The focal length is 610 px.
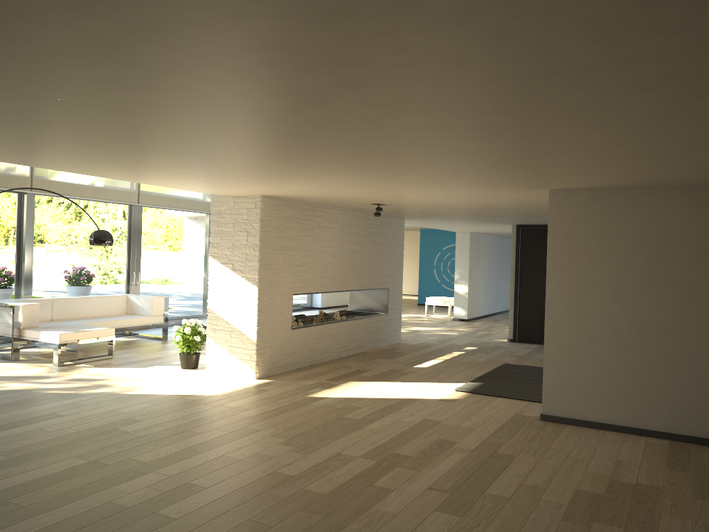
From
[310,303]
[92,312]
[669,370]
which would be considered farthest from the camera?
[310,303]

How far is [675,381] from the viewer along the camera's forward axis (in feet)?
15.5

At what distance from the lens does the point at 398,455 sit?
4.15 m

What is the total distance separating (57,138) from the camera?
3.50 m

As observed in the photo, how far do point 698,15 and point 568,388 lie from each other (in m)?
4.05

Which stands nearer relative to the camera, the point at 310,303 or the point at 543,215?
the point at 543,215

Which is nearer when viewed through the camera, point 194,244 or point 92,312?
point 92,312

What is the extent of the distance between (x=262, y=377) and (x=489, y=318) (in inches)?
346

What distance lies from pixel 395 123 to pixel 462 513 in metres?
2.04

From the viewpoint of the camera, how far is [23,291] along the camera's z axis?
27.7ft

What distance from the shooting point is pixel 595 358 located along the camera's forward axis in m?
4.99

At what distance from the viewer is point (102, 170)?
4.89 meters

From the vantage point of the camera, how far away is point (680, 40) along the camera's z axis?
169cm

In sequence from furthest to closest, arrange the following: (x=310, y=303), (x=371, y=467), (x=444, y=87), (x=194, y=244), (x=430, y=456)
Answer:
(x=310, y=303) → (x=194, y=244) → (x=430, y=456) → (x=371, y=467) → (x=444, y=87)

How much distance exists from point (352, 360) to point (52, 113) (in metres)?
5.59

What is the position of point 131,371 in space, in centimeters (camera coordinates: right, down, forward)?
(-243, 124, 672)

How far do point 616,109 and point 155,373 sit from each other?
562 centimetres

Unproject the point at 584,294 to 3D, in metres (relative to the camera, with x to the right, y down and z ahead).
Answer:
(1.89, 0.30, 5.04)

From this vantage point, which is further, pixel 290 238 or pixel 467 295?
pixel 467 295

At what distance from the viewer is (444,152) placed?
3.55 m

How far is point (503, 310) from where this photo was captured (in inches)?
627

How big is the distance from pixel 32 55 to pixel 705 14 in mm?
1978

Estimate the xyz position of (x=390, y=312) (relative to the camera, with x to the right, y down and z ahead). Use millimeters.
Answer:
(557, 837, 9399)
